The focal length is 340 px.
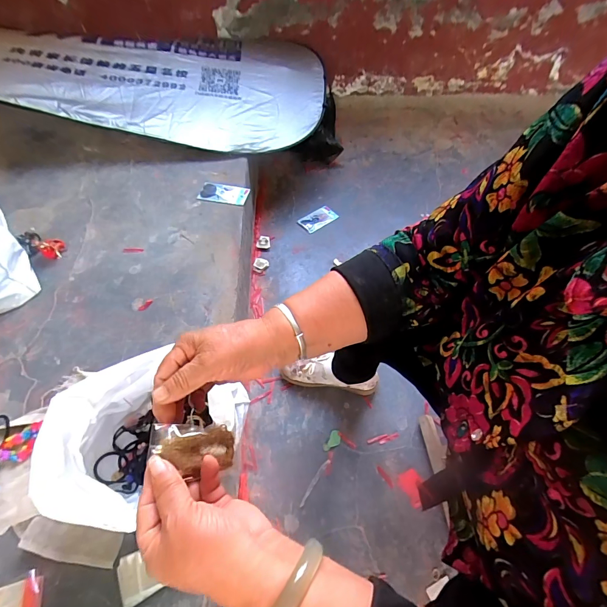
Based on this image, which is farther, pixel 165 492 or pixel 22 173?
pixel 22 173

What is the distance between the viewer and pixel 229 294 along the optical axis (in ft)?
2.556

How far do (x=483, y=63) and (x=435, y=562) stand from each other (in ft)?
6.494

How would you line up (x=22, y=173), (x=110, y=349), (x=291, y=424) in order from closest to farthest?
(x=110, y=349) < (x=291, y=424) < (x=22, y=173)

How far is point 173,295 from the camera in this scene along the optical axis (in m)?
0.775

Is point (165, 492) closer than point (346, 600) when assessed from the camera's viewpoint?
No

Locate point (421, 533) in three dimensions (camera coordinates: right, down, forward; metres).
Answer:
(0.235, 0.461, 0.681)

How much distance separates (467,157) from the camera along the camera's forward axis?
1451 millimetres

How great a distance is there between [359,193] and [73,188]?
937mm

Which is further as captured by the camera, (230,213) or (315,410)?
(230,213)

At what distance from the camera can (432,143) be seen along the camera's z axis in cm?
148.5

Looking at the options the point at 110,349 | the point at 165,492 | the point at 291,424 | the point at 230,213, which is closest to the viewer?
the point at 165,492

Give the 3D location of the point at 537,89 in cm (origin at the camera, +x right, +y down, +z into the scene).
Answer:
(119.1, -108.6, 172.9)

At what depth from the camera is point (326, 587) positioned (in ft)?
0.744

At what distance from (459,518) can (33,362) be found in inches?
30.98

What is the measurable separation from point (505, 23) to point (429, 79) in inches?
13.47

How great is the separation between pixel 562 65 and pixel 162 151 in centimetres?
190.0

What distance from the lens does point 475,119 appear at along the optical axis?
1.615m

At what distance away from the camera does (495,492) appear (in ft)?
0.823

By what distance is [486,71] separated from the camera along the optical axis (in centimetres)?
163.0

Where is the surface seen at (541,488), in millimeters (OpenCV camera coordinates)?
(146, 114, 210)

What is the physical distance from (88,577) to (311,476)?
41.0 centimetres

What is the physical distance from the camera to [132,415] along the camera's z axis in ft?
1.986
